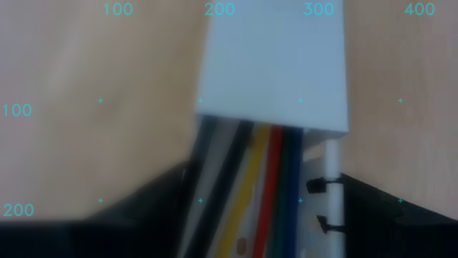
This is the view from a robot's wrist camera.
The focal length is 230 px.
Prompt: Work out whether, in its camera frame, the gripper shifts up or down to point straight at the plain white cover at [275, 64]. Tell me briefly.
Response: Direction: up.

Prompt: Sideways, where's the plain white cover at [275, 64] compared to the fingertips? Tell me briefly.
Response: Just about 0.006 meters right.

